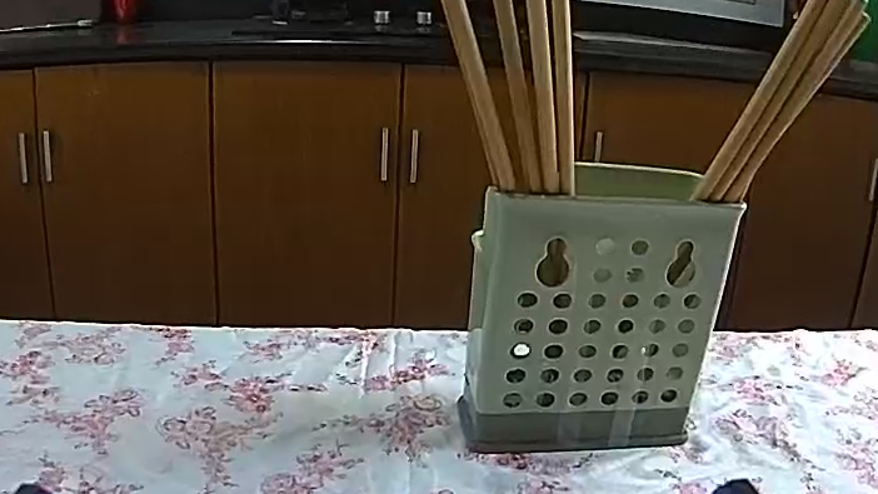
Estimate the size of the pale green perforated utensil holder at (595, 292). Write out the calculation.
True size: about 14.9 cm
Opposite edges: (587, 450), (615, 166)
Size in pixels = sqrt((615 - 587)^2 + (450 - 166)^2) = 285 px
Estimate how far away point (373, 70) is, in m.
1.397
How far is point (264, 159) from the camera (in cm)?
144.5
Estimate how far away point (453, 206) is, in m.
1.500
